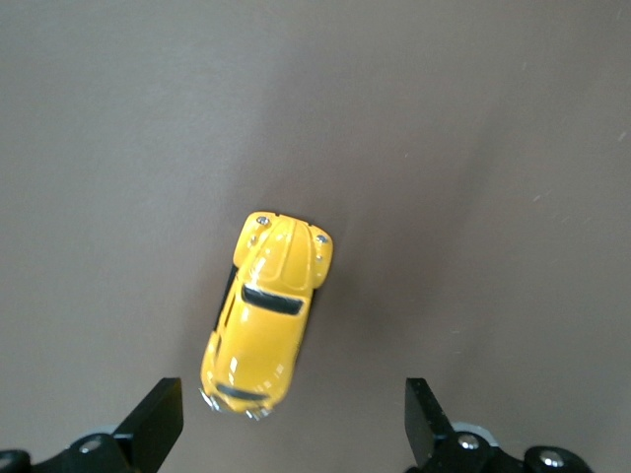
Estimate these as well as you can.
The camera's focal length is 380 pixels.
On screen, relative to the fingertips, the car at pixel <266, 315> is higher.
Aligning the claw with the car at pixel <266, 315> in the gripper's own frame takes 0.013 m to the left and 0.027 m up.
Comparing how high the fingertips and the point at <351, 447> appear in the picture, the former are higher.
